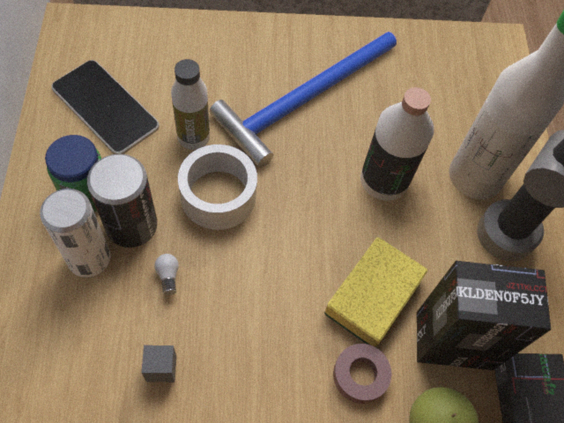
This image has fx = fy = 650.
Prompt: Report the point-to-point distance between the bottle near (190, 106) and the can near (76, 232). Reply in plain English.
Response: About 220 millimeters apart.

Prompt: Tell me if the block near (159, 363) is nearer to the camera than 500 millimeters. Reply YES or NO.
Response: NO

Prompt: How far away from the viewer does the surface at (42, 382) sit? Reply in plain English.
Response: It's about 726 millimeters away.

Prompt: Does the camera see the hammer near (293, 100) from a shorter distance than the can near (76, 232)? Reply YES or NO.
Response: NO

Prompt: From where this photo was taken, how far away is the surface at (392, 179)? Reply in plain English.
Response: 818 millimeters or so.

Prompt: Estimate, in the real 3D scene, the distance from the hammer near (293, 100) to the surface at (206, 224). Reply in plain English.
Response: Just about 221 millimeters.

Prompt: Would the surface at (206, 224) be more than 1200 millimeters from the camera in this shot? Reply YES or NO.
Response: NO

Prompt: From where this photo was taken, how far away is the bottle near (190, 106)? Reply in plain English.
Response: The camera is 799 millimeters from the bottle near (190, 106).

